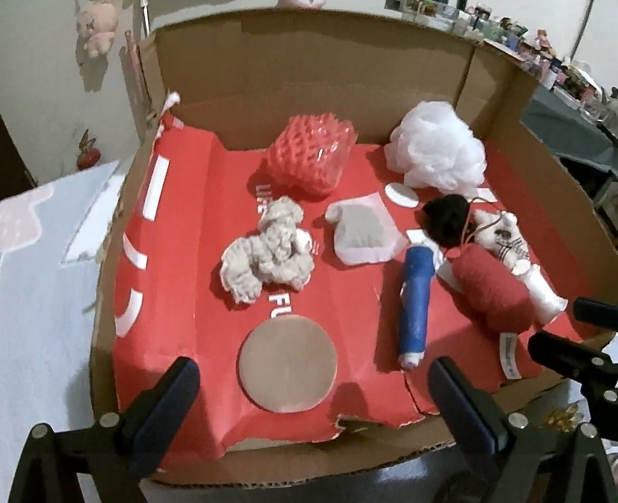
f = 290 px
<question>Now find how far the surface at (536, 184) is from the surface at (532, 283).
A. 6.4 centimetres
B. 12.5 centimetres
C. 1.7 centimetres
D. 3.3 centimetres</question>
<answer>B. 12.5 centimetres</answer>
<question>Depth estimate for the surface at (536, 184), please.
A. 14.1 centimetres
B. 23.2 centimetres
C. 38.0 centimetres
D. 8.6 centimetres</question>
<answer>B. 23.2 centimetres</answer>
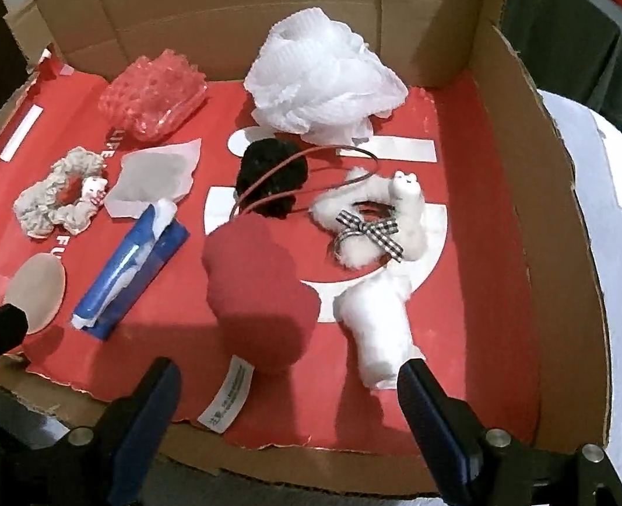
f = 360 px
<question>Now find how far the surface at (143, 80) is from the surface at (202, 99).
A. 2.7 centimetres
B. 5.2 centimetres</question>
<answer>B. 5.2 centimetres</answer>
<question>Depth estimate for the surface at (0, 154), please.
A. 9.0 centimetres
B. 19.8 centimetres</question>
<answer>B. 19.8 centimetres</answer>
